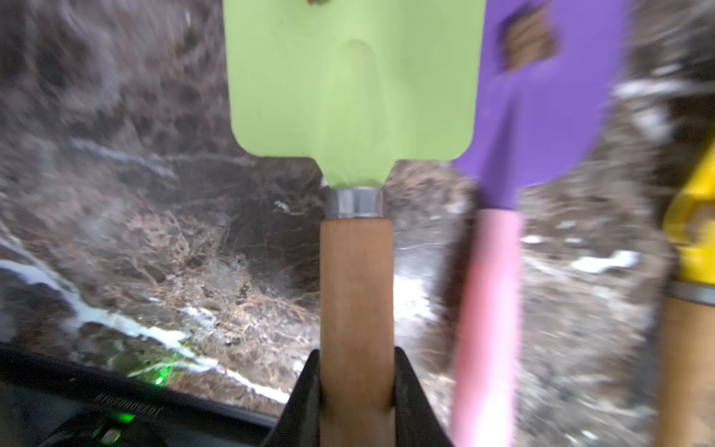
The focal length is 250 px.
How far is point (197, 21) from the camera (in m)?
0.107
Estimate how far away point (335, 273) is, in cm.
7.1
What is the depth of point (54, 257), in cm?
12.4
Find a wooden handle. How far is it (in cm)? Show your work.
Location: (356, 241)
Edge pixels: (321, 333), (393, 332)
Apparent span = √((393 - 321)² + (333 - 332)²) = 72 px
Physical span ≈ 2.1 cm
Depth = focal length · physical span / apparent span = 250 · 2.1 / 72 = 7.3 cm
